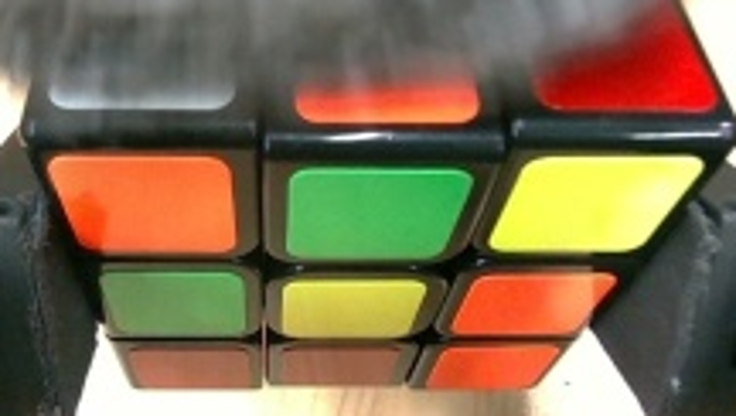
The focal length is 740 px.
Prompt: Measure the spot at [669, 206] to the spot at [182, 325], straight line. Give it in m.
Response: 0.055

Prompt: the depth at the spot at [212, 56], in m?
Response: 0.067

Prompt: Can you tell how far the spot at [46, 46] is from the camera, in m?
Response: 0.065

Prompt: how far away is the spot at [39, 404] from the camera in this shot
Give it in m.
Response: 0.075

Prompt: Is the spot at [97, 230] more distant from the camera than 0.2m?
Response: nope

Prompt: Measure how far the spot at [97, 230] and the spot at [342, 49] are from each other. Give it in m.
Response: 0.032

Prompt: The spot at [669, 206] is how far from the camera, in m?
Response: 0.077

